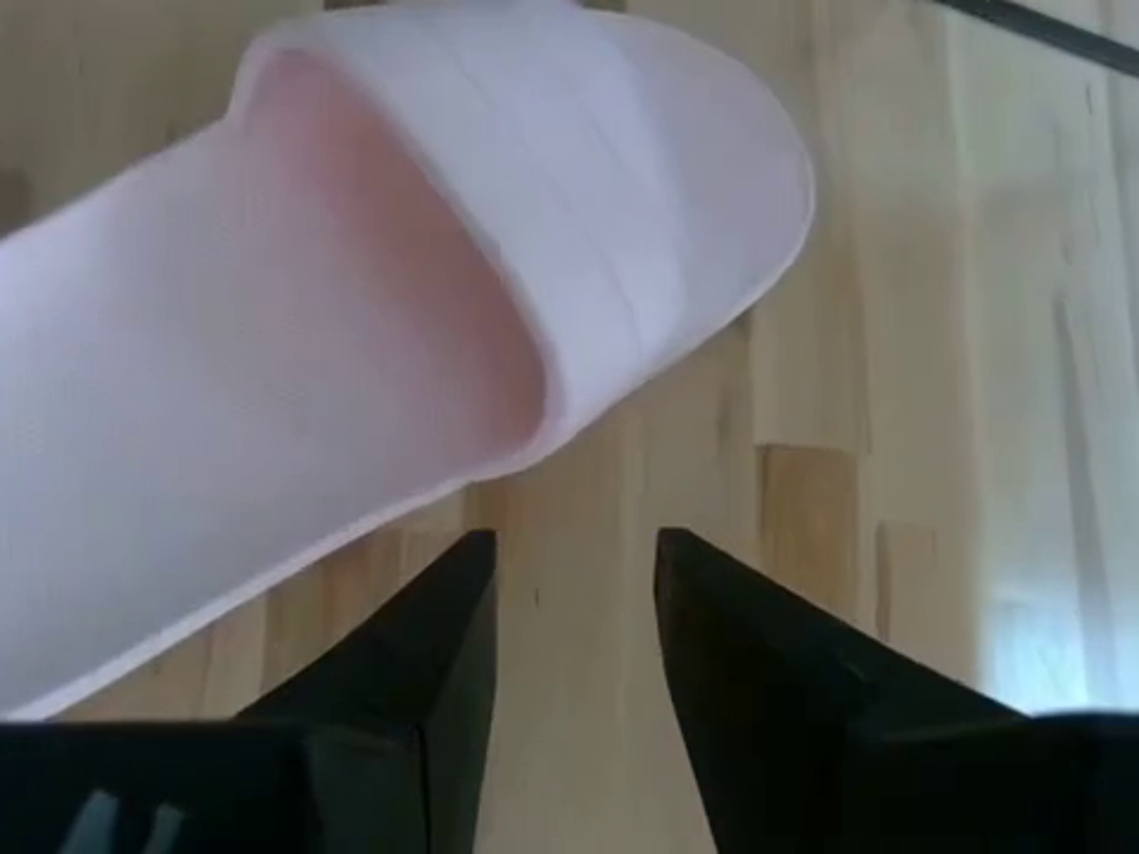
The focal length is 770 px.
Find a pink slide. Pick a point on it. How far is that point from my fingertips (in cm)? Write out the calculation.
Where the fingertips would meet: at (591, 560), depth ≈ 10.9 cm
Pink slide: at (314, 328), depth ≈ 15.2 cm
Ahead = object depth - fingertip depth = 15.2 - 10.9 = 4.3 cm
Right of the fingertips ≈ -5.1 cm
Down from the fingertips ≈ -3.8 cm
Distance = sqrt(ahead^2 + right^2 + down^2) = sqrt(4.3^2 + (-5.1)^2 + (-3.8)^2) = 7.7 cm
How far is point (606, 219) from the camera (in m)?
0.145
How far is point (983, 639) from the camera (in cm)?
24.3
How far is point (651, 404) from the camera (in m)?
0.212
